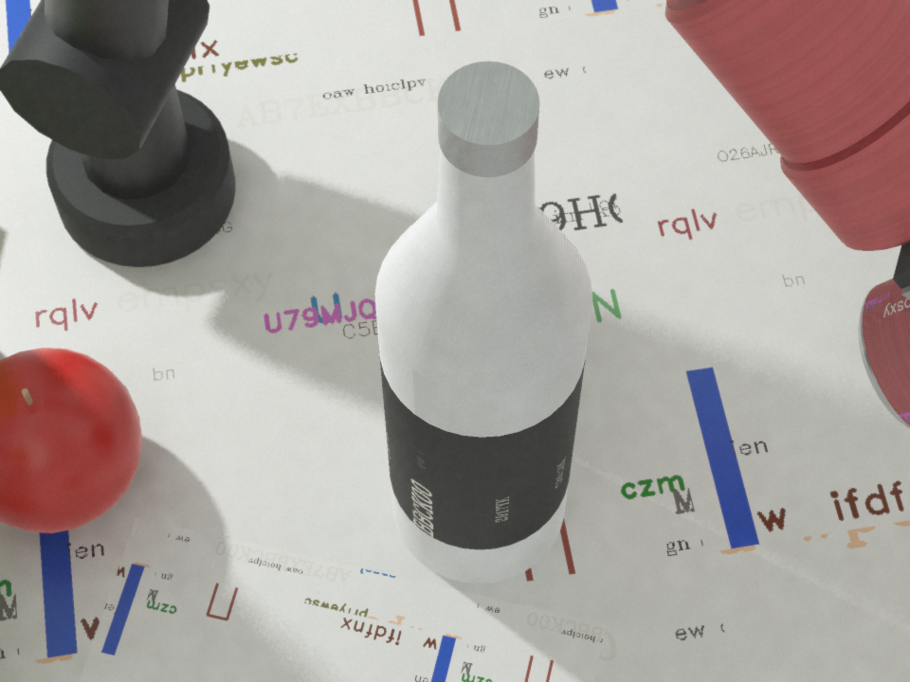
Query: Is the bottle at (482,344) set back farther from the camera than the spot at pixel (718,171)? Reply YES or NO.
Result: NO
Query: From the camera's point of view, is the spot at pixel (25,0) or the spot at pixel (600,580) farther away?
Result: The spot at pixel (25,0)
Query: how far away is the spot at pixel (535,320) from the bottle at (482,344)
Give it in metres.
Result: 0.019 m
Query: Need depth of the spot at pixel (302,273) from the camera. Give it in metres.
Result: 0.849 m
